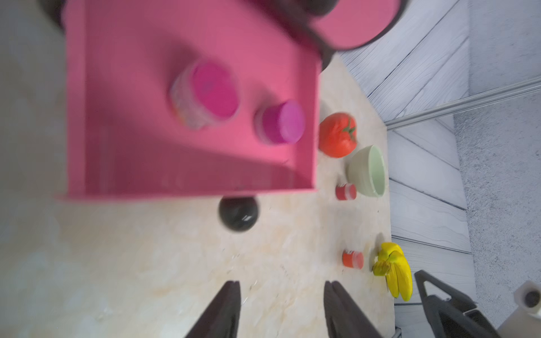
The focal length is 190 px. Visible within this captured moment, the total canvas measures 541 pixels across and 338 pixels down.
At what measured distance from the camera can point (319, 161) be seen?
385mm

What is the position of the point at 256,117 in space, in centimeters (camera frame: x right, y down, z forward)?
(-1.6, -4.7, 16.1)

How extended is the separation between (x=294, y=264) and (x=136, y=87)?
0.281m

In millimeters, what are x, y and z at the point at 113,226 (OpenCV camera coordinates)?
(-125, 35, 145)

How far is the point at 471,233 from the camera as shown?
1.951 ft

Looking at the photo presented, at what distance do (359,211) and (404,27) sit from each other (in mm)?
428

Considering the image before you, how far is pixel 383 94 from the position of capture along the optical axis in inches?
25.02

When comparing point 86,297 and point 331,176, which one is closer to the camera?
point 86,297

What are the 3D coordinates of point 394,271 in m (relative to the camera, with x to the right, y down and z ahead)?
(0.350, 0.261, 0.555)

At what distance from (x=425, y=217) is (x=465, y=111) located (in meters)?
0.359

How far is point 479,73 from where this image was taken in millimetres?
537

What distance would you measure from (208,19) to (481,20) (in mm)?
621

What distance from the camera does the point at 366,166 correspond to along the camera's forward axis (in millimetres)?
398

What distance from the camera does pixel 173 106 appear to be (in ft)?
0.386

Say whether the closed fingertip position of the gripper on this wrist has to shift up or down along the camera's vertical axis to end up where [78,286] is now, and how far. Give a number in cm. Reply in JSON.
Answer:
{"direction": "down", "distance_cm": 2.0}

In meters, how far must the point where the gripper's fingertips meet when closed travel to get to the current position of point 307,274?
0.252

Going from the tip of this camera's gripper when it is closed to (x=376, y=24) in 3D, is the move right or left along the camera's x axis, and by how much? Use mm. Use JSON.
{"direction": "right", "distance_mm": 75}

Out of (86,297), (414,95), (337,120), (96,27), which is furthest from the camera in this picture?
(414,95)

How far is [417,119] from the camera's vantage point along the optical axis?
0.704m

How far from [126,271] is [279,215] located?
185mm

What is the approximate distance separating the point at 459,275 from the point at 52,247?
2.967 ft

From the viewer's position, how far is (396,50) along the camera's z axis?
0.492 metres

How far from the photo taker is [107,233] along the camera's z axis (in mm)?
142

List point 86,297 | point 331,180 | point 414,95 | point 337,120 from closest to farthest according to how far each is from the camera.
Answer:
point 86,297
point 337,120
point 331,180
point 414,95

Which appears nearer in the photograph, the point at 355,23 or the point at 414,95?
the point at 355,23

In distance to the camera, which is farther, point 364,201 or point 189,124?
point 364,201

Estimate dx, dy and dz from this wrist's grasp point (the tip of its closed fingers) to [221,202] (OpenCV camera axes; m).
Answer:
(-0.039, -0.033, 0.042)
